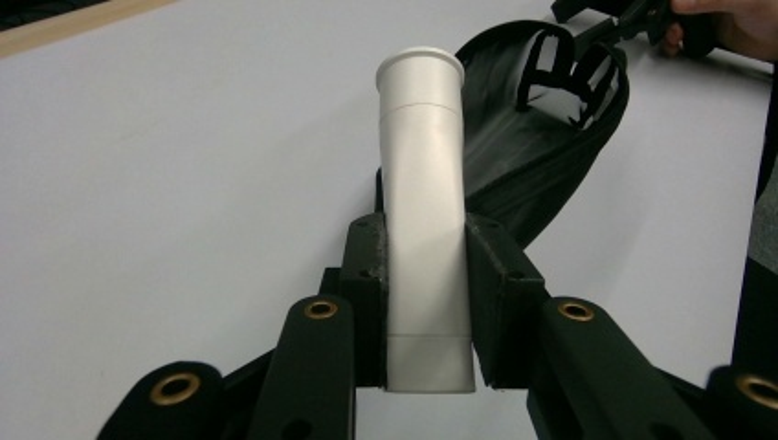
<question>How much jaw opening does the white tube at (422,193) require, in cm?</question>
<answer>2.1 cm</answer>
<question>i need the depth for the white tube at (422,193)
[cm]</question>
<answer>10.5 cm</answer>
